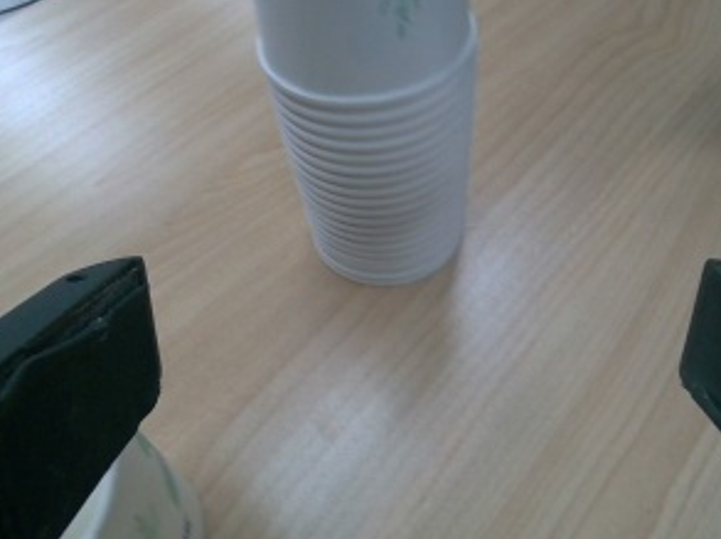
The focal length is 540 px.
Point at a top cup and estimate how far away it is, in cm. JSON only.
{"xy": [355, 43], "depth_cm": 14.5}
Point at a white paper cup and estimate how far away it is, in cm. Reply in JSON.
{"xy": [134, 532], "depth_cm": 13.5}
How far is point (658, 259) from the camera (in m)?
0.235
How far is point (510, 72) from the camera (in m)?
0.314
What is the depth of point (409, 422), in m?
0.204
